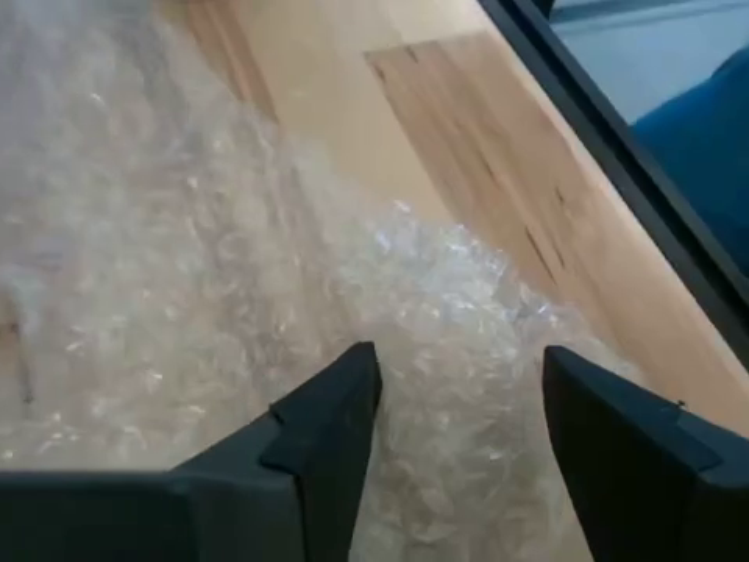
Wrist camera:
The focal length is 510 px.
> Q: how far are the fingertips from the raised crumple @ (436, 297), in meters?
0.023
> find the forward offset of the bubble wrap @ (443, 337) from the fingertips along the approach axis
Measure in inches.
0.5
